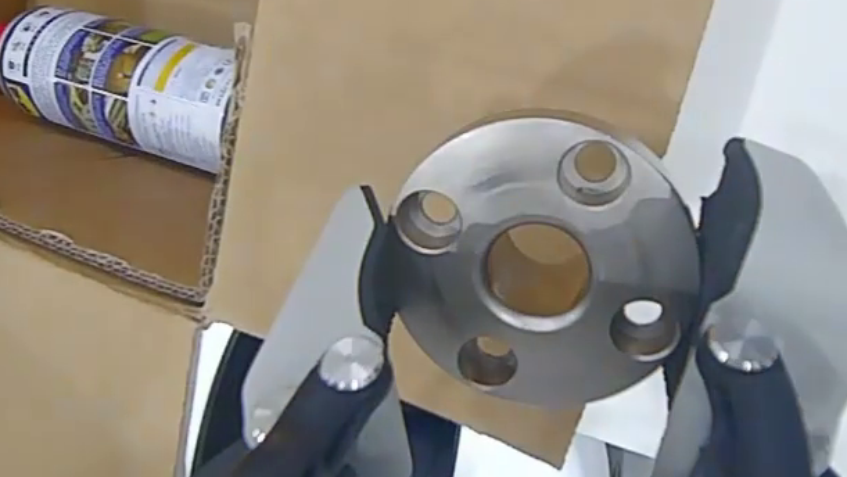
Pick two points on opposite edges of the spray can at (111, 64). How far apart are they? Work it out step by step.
Physical size ≈ 6.0 cm
Opposite edges: (92, 138), (123, 22)
Apparent size = √((123 − 92)² + (138 − 22)²) = 120 px
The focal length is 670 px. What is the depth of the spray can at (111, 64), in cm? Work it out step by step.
Depth = focal length × physical size / apparent size = 670 × 6.0 / 120 = 33.5 cm
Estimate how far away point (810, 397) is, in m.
0.077
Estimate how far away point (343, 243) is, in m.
0.109
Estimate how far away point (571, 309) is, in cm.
11.4
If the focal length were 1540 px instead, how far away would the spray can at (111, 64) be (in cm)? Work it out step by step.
Depth = focal length × physical size / apparent size = 1540 × 6.0 / 120 = 77.0 cm
